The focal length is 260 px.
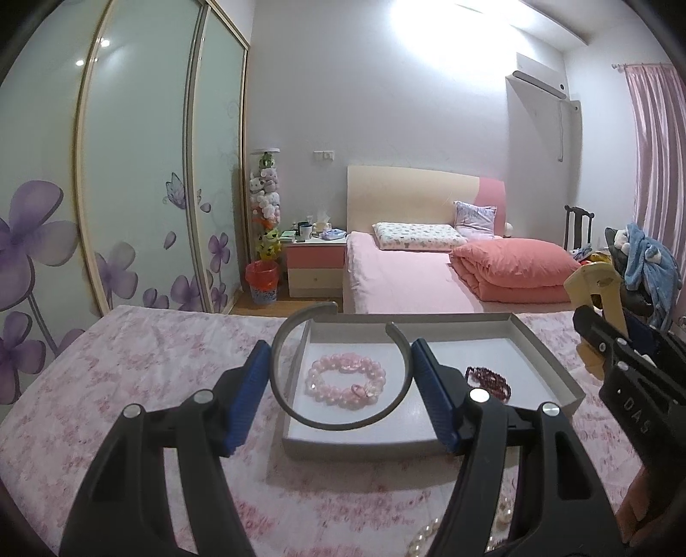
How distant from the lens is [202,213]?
1.400 metres

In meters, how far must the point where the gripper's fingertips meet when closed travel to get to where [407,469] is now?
0.148

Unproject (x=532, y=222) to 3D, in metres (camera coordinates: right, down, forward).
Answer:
(1.970, -0.596, 2.169)

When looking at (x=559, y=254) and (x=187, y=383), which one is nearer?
(x=187, y=383)

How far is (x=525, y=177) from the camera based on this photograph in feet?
6.607

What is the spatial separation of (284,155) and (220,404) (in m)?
2.227

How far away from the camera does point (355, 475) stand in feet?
0.576

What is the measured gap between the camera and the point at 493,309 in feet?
3.481

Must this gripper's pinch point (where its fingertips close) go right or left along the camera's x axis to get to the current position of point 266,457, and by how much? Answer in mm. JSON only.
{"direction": "left", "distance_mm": 67}

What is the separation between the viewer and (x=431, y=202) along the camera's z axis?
2052 millimetres

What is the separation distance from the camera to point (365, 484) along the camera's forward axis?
0.167 meters

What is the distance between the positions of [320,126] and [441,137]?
1039 mm

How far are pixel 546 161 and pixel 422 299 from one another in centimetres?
236.5

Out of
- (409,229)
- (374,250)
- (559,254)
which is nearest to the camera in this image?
(559,254)

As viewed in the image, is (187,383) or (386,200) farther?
(386,200)

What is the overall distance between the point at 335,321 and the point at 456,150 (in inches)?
87.79

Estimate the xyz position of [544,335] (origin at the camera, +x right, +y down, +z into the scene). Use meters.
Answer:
(0.350, 0.097, 0.350)

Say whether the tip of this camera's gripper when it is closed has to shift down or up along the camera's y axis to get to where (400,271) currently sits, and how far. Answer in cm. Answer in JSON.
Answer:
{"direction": "up", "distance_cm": 8.2}

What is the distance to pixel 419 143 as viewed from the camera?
6.379 feet

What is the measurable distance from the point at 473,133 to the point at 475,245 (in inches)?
54.15

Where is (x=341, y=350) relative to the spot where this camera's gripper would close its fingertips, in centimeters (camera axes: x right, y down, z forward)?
(-0.1, 5.9, 21.0)

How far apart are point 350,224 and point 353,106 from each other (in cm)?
101.8

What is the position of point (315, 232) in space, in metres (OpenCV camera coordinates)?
(-0.209, -0.373, 2.039)

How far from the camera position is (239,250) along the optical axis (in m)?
2.083

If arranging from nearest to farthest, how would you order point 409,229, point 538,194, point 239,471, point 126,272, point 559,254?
point 239,471
point 126,272
point 559,254
point 409,229
point 538,194

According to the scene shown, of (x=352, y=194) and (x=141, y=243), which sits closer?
(x=141, y=243)

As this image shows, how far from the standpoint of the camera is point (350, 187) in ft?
6.645
